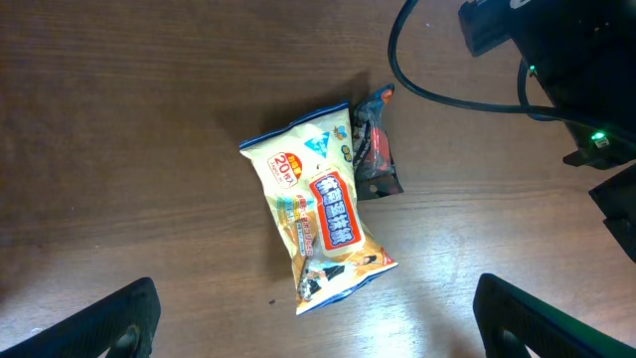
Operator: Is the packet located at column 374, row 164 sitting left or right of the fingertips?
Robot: Right
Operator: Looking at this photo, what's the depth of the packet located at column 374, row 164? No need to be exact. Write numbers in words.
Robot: Three hundred eighty-one millimetres
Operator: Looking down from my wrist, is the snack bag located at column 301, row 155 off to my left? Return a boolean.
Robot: True
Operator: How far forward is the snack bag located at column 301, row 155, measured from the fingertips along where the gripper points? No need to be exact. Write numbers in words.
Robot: Two hundred sixty-three millimetres
